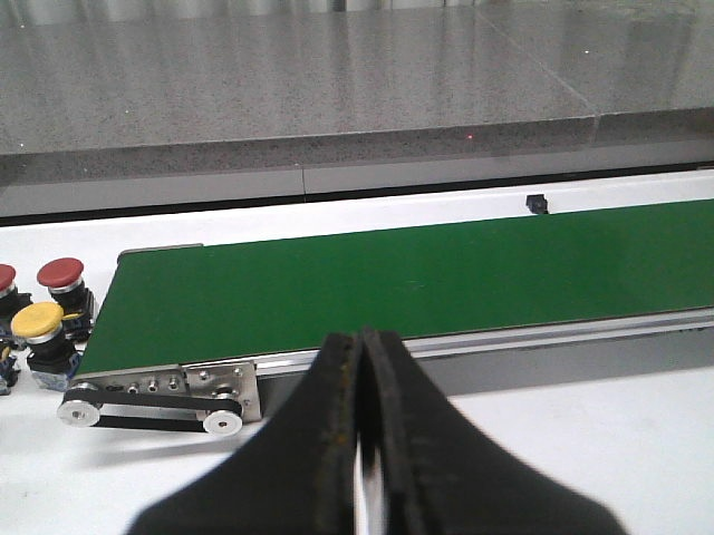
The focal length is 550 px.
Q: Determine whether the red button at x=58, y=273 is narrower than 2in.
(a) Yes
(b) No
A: a
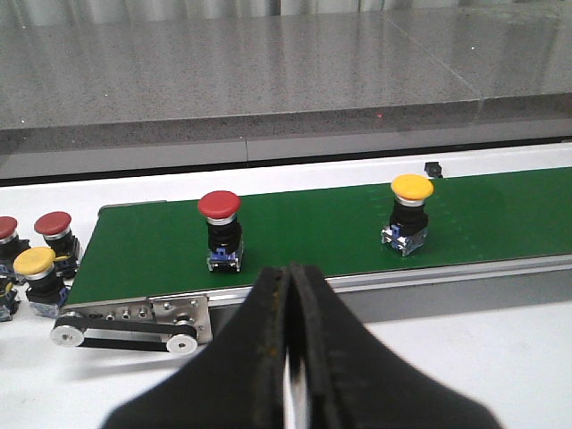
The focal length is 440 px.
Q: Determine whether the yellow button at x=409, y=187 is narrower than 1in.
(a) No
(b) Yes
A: a
